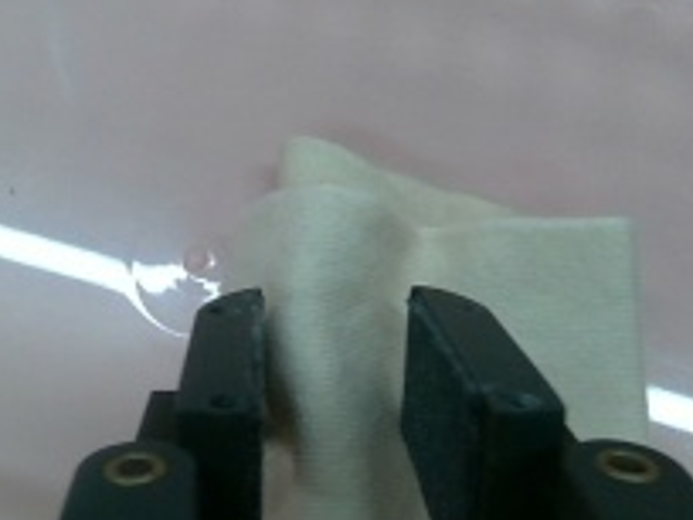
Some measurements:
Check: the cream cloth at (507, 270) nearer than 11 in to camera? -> yep
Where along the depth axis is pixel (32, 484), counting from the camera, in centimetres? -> about 12.2 cm
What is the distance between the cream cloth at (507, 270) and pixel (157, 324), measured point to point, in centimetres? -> about 6.1 cm
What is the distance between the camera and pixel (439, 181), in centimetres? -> about 14.0 cm
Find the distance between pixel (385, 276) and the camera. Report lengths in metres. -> about 0.107 m
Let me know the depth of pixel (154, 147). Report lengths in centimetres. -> about 14.0 cm
